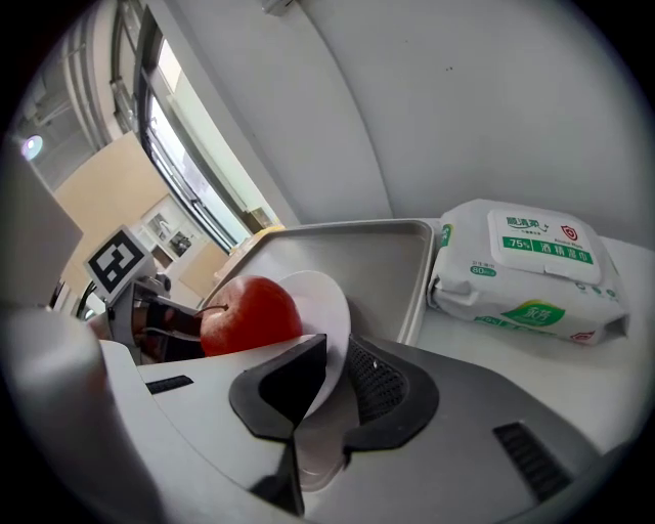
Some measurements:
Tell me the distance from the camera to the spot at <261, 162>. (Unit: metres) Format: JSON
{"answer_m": 0.357}
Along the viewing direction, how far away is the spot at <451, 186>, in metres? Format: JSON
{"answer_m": 0.234}
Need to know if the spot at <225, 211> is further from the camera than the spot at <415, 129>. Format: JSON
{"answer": true}
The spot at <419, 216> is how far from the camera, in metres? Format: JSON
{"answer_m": 0.314}
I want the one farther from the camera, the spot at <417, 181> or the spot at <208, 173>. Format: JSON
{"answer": "spot at <208, 173>"}
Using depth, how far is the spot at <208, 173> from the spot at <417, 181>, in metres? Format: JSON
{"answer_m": 1.477}
